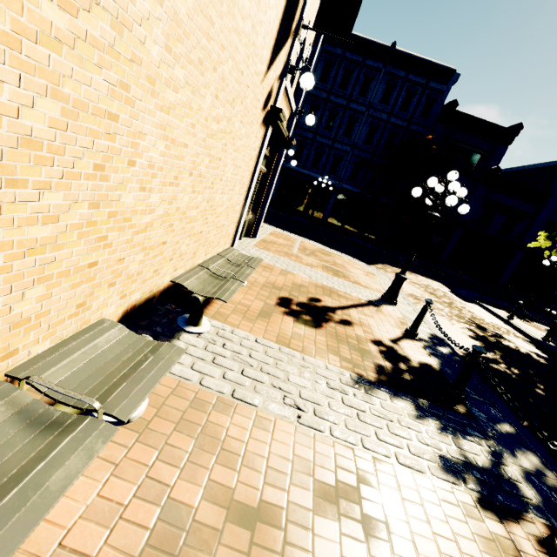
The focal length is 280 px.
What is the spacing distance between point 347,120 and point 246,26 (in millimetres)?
21842

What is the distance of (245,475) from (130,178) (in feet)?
8.42

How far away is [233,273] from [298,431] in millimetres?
2196

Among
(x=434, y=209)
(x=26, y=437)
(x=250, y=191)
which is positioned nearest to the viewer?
(x=26, y=437)

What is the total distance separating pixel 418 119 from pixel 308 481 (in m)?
26.1

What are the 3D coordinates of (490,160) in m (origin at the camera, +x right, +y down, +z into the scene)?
(16.17, -9.00, 21.25)

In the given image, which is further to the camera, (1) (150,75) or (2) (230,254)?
(2) (230,254)

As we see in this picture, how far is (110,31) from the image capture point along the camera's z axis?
68.1 inches

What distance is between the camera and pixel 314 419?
110 inches

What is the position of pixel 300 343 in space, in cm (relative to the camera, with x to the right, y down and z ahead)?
(33, 96, 414)

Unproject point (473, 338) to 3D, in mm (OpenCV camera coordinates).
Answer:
(5598, 1716, 8016)

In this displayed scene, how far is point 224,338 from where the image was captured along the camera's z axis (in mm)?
3561

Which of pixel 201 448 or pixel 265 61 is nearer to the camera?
pixel 201 448

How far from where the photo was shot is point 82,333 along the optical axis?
2.01 meters

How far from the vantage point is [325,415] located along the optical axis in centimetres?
290

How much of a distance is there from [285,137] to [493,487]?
8.51 metres

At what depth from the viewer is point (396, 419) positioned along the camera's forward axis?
323cm

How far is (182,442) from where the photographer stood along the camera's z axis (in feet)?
7.03

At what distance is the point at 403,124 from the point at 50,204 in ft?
84.0

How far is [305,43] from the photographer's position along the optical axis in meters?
7.06

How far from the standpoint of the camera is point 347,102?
71.3 ft

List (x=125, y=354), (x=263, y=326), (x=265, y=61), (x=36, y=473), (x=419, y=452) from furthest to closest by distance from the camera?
(x=265, y=61)
(x=263, y=326)
(x=419, y=452)
(x=125, y=354)
(x=36, y=473)

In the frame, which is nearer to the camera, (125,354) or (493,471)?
(125,354)
